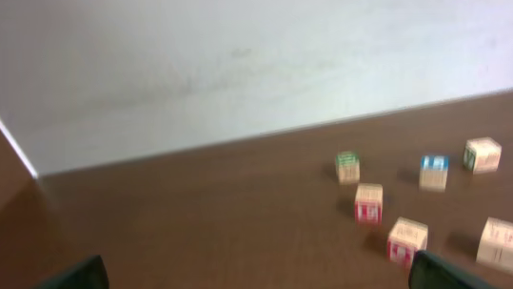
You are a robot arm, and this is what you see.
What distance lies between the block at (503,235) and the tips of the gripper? About 0.300 m from the block at (503,235).
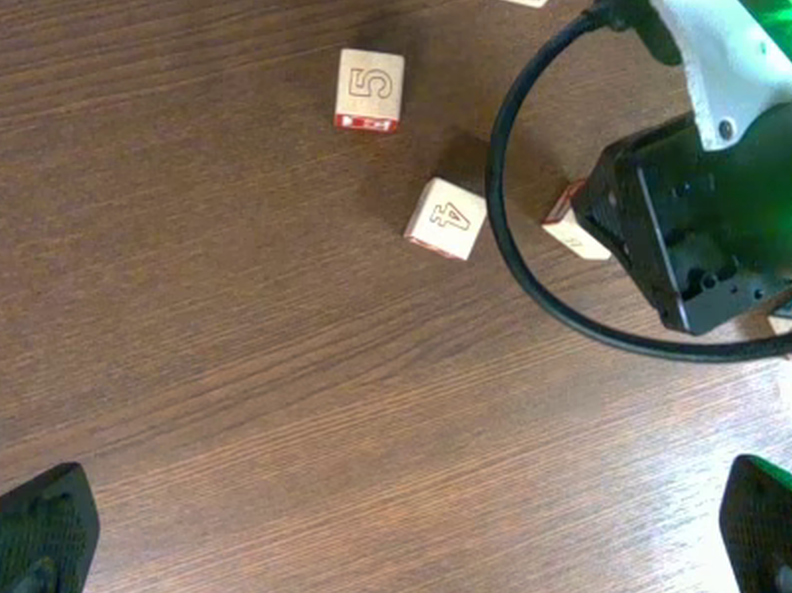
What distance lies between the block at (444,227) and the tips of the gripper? About 0.215 m from the block at (444,227).
